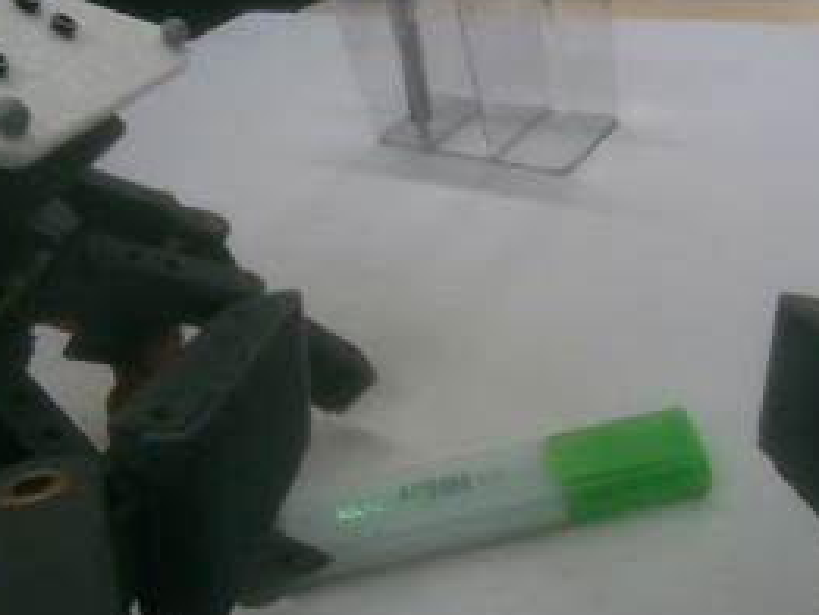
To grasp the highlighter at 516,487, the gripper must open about 23 mm.
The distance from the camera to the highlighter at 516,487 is 179 mm.
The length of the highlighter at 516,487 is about 108 mm.
